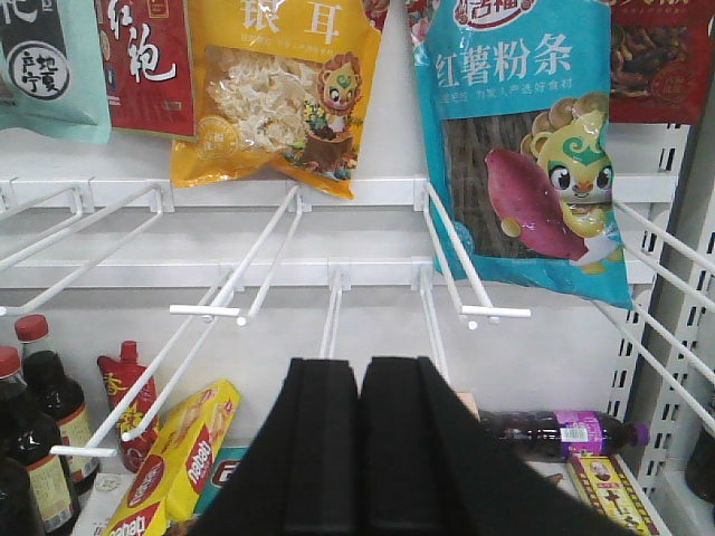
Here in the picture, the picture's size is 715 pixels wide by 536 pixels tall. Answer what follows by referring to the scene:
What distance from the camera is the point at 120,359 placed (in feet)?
2.286

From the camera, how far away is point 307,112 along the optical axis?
518mm

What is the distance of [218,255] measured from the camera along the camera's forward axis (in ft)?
2.114

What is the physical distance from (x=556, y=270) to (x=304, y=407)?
0.451 meters

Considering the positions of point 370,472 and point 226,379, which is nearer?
point 370,472

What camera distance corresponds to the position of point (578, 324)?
691 millimetres

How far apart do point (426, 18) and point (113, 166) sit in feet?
1.198

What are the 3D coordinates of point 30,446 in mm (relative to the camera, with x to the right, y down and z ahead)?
(-330, 204, 563)

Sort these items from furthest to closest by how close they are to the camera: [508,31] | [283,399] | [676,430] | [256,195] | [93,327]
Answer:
[676,430], [93,327], [256,195], [508,31], [283,399]

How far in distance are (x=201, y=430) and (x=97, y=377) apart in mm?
186

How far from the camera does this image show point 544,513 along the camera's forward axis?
6.8 centimetres

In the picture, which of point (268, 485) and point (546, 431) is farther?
point (546, 431)

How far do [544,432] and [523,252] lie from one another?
11.70 inches

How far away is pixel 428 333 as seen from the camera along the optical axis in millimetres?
687

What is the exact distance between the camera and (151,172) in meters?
0.607

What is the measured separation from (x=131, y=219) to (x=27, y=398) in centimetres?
21.3

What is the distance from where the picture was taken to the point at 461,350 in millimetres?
700

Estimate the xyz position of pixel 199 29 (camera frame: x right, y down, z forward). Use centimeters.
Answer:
(-13.3, -18.4, 47.2)

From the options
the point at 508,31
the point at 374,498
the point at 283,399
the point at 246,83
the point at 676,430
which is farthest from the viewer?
the point at 676,430

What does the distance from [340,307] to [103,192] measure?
296 millimetres

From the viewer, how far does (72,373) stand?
0.709 metres

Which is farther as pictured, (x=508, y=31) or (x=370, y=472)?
(x=508, y=31)

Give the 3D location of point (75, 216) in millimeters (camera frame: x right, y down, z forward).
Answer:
(-302, -32, 597)
